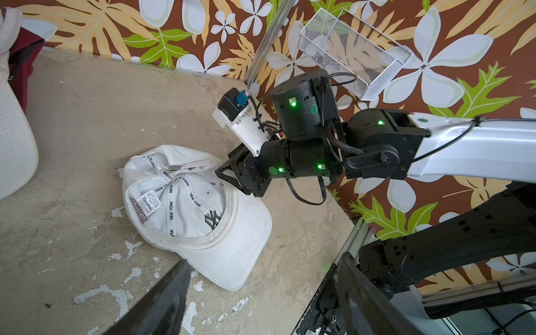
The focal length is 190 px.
how far till the fingertips are even with the white cap at (x=190, y=214)
(in mm) A rough figure will do. Leave out the unit.
211
how far sideways is the white cap at (x=190, y=214) from the tool tip
(in mm) A rough figure will do.
left by 140
